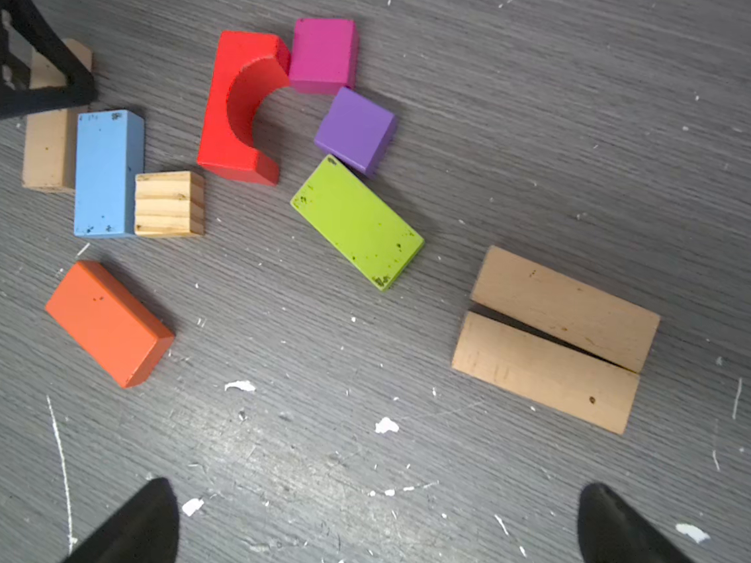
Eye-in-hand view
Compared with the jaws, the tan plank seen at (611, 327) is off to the right.
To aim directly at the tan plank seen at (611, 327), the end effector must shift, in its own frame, down.
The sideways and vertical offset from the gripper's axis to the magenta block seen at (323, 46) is 2.5 centimetres to the left and 7.3 centimetres up.
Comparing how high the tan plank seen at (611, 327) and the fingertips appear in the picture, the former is higher.
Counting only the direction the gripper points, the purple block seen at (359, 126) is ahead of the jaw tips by 14.9 centimetres.
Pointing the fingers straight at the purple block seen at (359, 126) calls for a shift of 0.7 centimetres to the left and 4.1 centimetres up.
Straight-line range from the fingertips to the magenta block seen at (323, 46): 18.8 centimetres.
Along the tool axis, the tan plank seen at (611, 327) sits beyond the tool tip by 9.0 centimetres.
